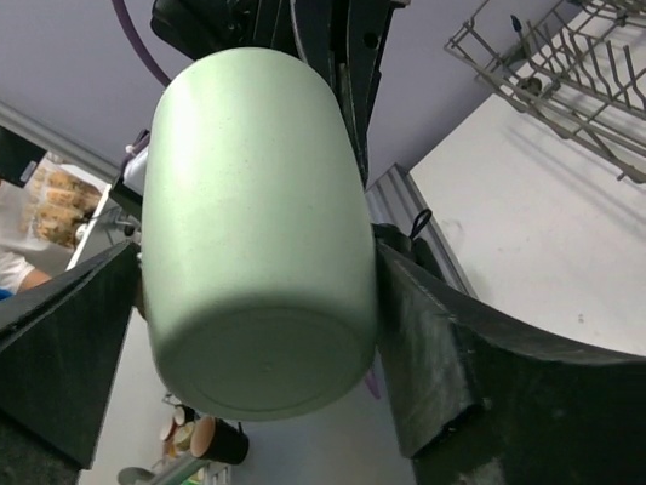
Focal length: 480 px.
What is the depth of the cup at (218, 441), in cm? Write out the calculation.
True span: about 9.4 cm
Opposite edges: (194, 434), (247, 449)
Apparent span = sqrt((247 - 194)^2 + (449 - 434)^2) = 55 px
Depth = focal length * true span / apparent span = 480 * 9.4 / 55 = 82.0 cm
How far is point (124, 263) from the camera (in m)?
0.14
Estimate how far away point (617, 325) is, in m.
0.45
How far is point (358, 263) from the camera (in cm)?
11.7
